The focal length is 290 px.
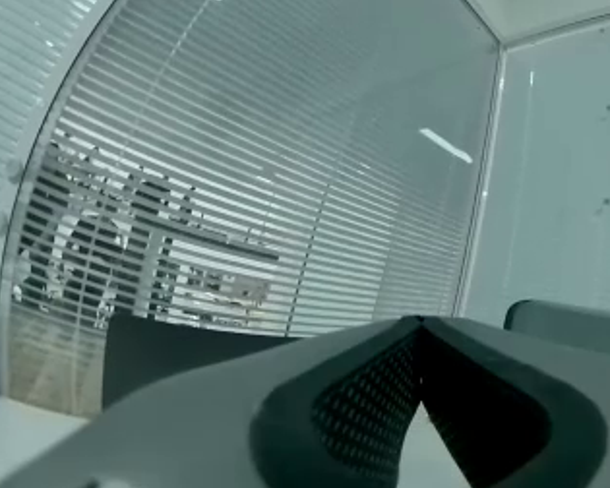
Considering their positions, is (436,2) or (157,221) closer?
(157,221)

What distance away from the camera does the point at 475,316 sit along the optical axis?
0.970m

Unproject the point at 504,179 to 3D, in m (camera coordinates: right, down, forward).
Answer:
(0.759, -0.233, 0.925)

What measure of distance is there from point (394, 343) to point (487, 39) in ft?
4.854

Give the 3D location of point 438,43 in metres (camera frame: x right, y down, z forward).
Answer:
(0.441, -0.733, 0.819)

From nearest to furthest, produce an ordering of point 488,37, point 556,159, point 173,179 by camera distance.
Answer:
1. point 173,179
2. point 556,159
3. point 488,37

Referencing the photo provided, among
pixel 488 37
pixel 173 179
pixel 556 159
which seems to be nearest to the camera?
pixel 173 179

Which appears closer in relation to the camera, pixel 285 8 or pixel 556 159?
pixel 285 8

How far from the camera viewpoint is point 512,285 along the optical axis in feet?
2.794

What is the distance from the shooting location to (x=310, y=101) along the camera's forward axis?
691 millimetres

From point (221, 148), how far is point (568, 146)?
1086 mm

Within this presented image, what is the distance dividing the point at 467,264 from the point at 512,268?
0.612 feet

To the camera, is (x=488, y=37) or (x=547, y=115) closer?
(x=547, y=115)

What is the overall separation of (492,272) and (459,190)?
13.29 inches

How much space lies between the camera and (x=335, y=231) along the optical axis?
0.779 m

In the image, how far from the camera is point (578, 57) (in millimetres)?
632

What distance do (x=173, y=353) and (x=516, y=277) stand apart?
100.4 cm

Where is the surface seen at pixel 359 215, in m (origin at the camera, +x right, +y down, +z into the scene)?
(0.145, -0.075, 0.802)

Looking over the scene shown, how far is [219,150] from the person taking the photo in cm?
63.4

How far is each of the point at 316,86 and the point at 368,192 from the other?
32.3 cm

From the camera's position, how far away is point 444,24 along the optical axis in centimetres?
81.9

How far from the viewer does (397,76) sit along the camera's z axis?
0.776m

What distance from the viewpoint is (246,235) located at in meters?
0.690
